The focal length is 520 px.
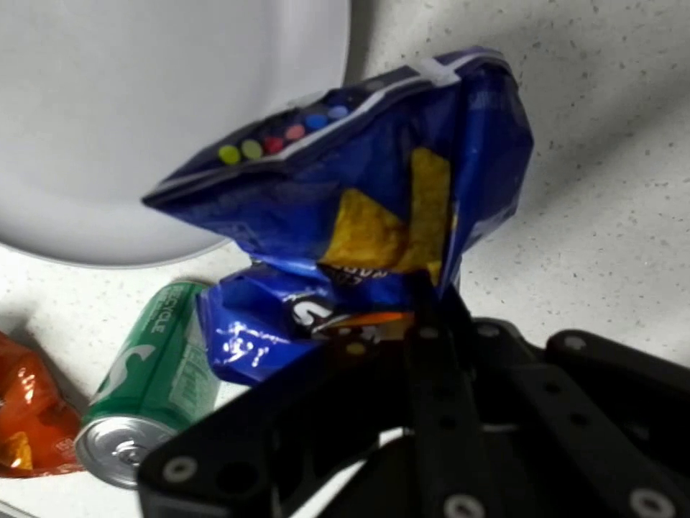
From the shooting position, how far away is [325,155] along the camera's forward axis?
12.6 cm

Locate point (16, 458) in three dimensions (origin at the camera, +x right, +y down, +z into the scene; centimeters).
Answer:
(-22.7, 13.8, 35.9)

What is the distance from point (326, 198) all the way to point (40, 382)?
0.308 m

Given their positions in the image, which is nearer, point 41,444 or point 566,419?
point 566,419

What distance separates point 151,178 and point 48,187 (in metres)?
0.058

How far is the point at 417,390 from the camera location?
0.097m

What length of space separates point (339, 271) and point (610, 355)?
66 mm

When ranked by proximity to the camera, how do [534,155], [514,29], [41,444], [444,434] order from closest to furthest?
[444,434] → [514,29] → [534,155] → [41,444]

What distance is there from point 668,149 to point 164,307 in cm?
27.1

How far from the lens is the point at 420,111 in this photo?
0.437 feet

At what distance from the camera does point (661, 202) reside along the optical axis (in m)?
0.274

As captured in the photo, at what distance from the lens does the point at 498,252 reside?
295mm

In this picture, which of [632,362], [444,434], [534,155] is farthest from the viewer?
[534,155]

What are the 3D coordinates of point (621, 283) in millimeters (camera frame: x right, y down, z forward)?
(157, 14, 302)

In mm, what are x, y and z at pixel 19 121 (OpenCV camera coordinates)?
(-165, -70, 260)

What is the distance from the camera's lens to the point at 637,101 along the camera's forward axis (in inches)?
9.74

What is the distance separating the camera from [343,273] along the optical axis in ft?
0.456

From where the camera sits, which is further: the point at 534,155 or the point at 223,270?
the point at 223,270

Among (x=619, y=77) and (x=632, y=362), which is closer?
(x=632, y=362)

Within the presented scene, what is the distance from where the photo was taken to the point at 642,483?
7.4 cm

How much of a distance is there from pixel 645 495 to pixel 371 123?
0.092 meters

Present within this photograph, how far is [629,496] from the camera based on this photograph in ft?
0.235

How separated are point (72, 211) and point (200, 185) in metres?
0.203
